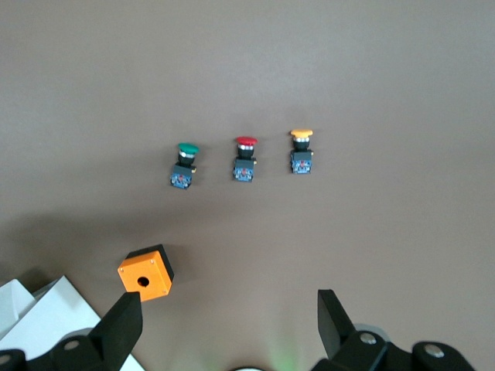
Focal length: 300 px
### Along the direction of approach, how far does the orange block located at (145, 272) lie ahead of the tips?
14.4 in

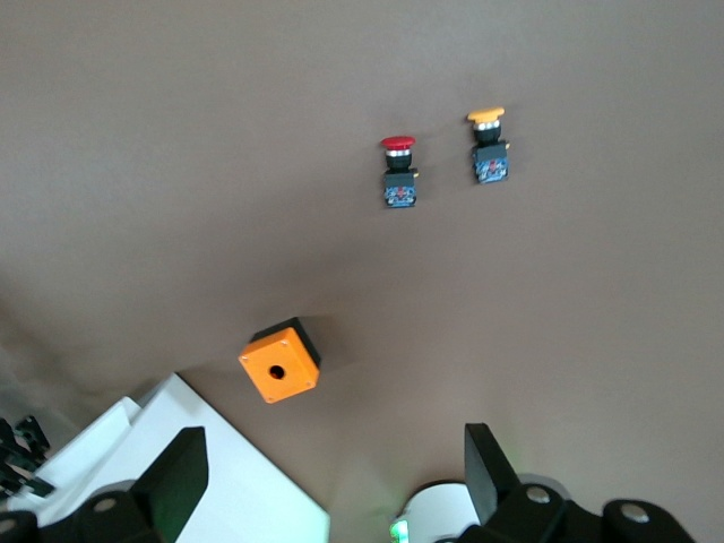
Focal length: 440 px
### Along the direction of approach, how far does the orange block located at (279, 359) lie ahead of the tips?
15.0 in

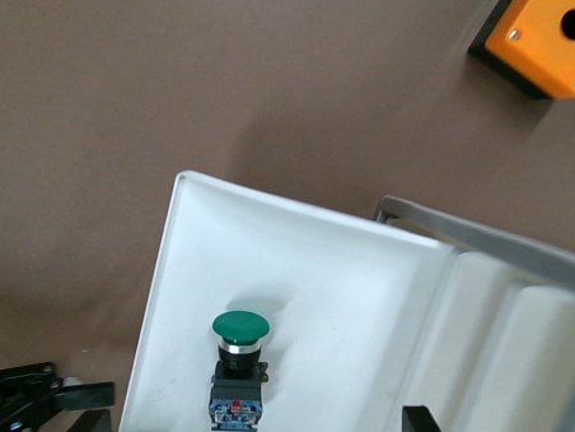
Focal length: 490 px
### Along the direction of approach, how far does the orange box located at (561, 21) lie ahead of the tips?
8.3 in

